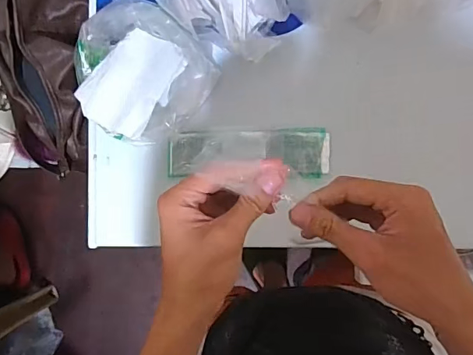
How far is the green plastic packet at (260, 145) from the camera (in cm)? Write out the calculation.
Opposite edges: (168, 153), (331, 153)
Physical size ~ 20.7 cm
Apparent size = 331 - 168 = 163 px
Focal length ~ 450 px
Depth = focal length * physical size / apparent size = 450 * 20.7 / 163 = 57.1 cm
